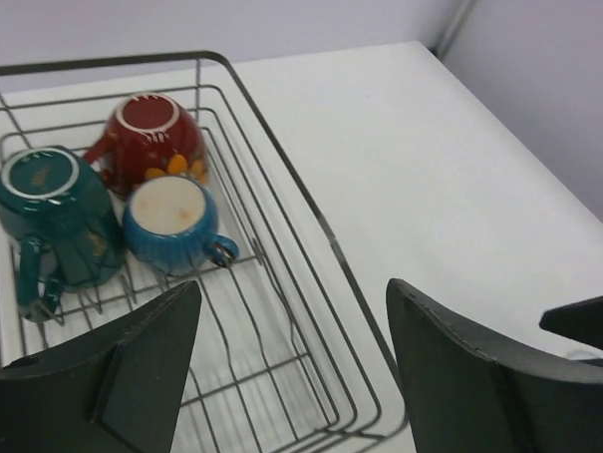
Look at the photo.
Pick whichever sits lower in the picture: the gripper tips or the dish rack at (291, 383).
the dish rack at (291, 383)
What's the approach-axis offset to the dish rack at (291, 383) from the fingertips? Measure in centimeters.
4.8 cm
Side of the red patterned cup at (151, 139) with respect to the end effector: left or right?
left
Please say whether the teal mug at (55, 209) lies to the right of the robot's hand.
no
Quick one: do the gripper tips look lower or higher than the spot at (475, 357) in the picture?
higher
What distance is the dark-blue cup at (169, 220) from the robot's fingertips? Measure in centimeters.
20.8 cm
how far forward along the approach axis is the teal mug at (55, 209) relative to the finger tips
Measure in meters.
0.105 m
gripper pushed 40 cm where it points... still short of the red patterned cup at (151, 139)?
no
